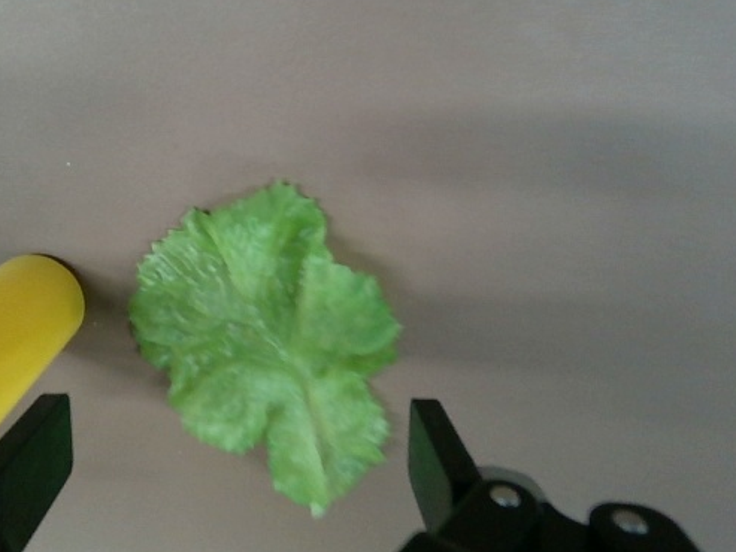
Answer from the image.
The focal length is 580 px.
Tell me if the leaf at <267, 333> is wider than 200 mm. -> No.
In the real world, how long is the leaf at <267, 333>? -> 152 mm.
